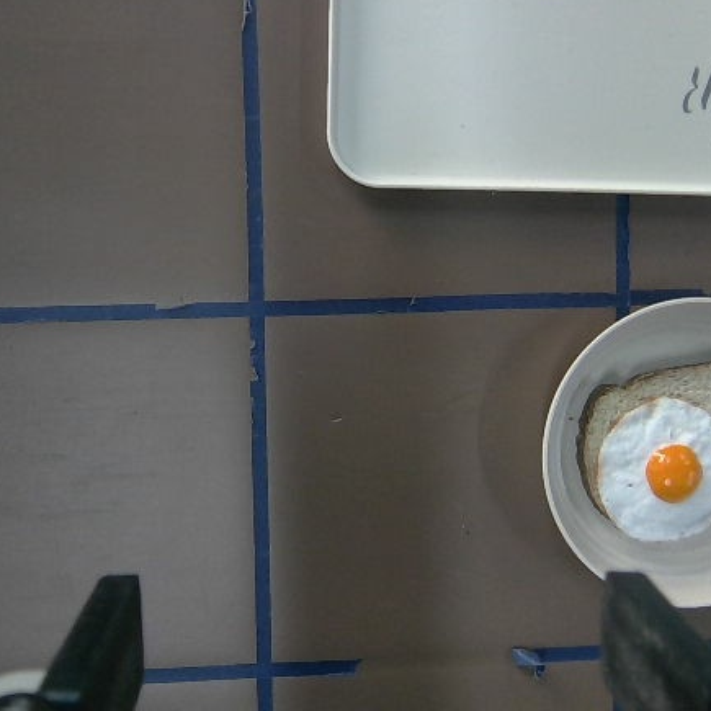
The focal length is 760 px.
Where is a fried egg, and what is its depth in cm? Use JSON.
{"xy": [670, 465], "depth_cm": 47.0}
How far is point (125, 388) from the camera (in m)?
0.483
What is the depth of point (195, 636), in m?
0.493
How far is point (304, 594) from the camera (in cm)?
49.5
